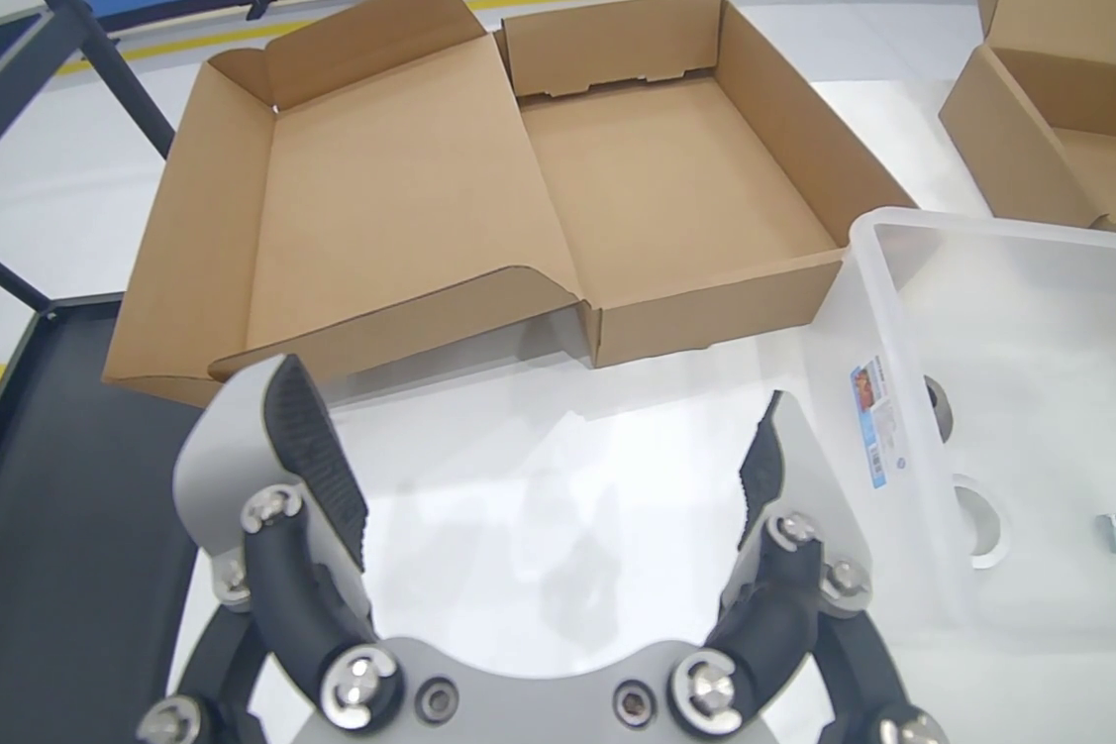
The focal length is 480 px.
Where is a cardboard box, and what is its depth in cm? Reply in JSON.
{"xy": [386, 183], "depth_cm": 31.9}
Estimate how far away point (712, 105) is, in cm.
41.2
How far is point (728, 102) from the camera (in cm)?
41.2
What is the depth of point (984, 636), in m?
0.144
